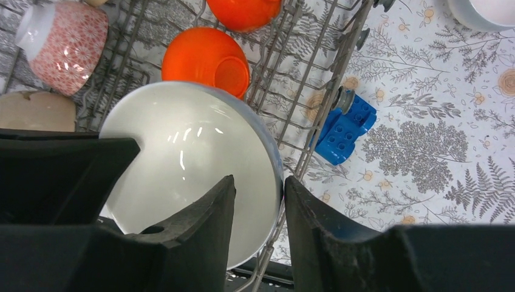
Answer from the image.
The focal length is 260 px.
lateral move to align with the beige bowl seen at (x=34, y=111):
Left 24.8 cm
lens-to-white bowl seen at (x=204, y=140) distance:
18.8 cm
sideways move to the orange bowl seen at (x=204, y=60):
Left 5.7 cm
sideways offset of the pink patterned bowl seen at (x=61, y=34) from fingertips:
Left 20.8 cm
L/R offset from the gripper to the white bowl seen at (x=204, y=140):
Left 3.9 cm
